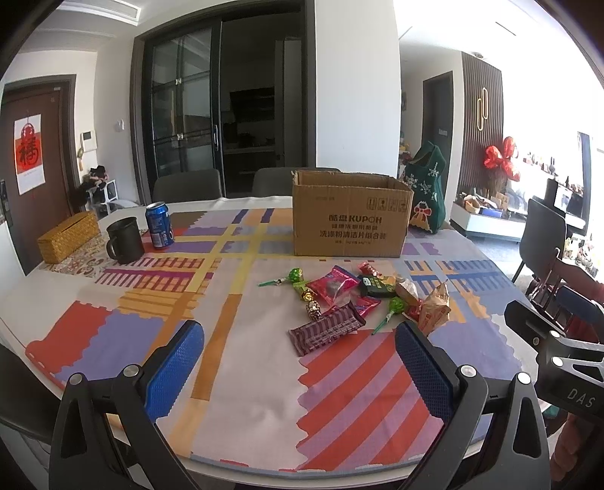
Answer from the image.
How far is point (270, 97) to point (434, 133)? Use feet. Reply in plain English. The segment joining point (270, 97) and point (434, 133) has a length of 8.6 feet.
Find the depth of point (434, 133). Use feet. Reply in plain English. The distance from the camera to point (434, 133) is 9.3 feet.
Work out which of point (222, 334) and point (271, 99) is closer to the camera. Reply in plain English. When point (222, 334) and point (271, 99) are compared by distance to the camera, the closer is point (222, 334).
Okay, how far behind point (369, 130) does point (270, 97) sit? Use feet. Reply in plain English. The depth of point (270, 97) exceeds that of point (369, 130) by 5.2 feet.
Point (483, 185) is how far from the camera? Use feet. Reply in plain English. Point (483, 185) appears at a camera distance of 6.8 feet.
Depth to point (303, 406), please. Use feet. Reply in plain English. Measured from the camera, point (303, 406) is 0.7 feet away.
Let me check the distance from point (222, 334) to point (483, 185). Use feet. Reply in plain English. As the crow flies, point (222, 334) to point (483, 185) is 10.2 feet.
